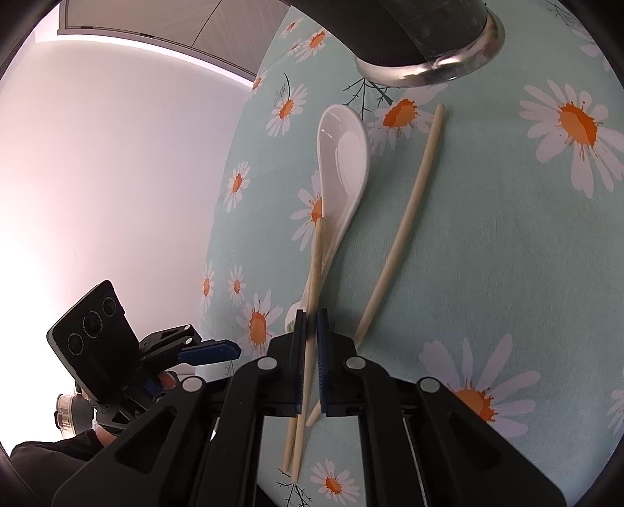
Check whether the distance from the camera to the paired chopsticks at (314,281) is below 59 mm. No
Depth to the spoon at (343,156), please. Approx. 116 mm
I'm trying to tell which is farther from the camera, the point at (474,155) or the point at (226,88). The point at (226,88)
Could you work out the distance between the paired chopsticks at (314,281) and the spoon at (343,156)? Approx. 68 mm
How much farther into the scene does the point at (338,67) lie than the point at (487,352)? Approx. 86 mm
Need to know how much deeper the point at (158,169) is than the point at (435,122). Approx. 978 mm
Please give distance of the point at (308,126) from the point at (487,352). Approx. 187 mm
